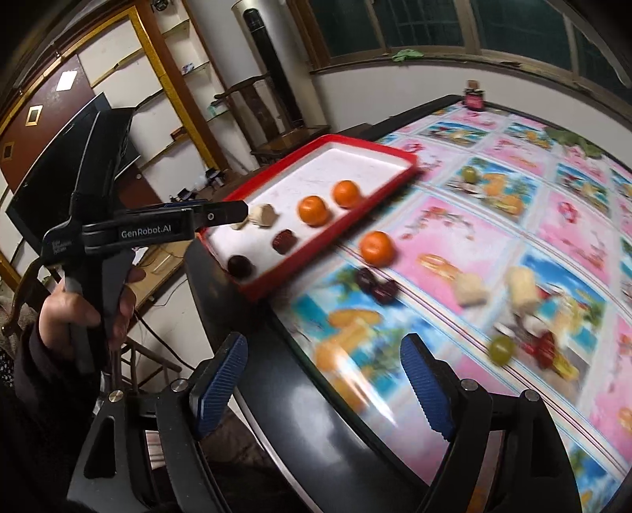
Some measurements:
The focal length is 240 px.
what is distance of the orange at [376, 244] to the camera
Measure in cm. 22.7
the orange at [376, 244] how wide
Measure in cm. 3.2
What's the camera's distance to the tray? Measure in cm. 40.7
